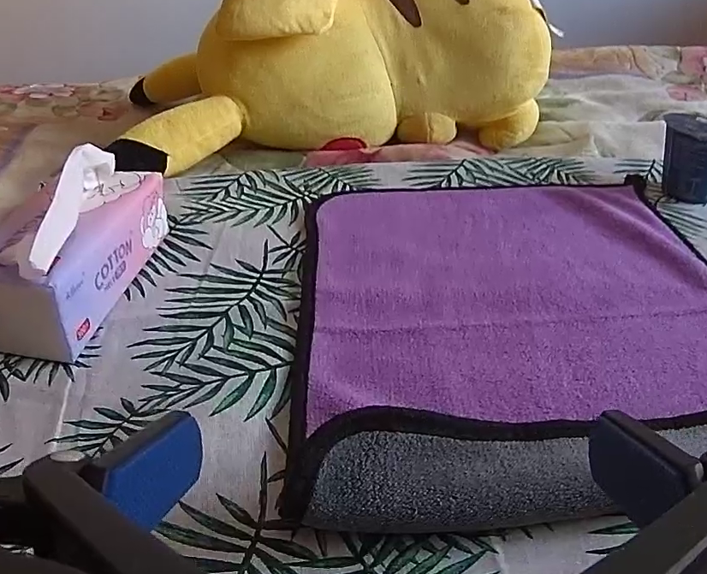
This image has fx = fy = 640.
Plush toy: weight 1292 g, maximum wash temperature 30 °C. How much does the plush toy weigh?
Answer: 1292 g
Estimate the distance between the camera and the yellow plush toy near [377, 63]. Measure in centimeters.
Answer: 60.3 centimeters
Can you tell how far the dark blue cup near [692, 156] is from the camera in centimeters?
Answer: 46.3 centimeters
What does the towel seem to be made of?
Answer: Soft, fuzzy fabric, perhaps microfibre.
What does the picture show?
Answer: A purple and grey towel lies on a leaf-patterned cloth in front of two gripper fingers, with a tissue pack on the left, a dark cup-like object on the right and a yellow plush toy behind.
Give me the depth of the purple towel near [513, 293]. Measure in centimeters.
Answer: 37.2 centimeters
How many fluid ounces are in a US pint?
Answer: 16 US fluid ounces
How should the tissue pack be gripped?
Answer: Gently by its sides, without crushing it.
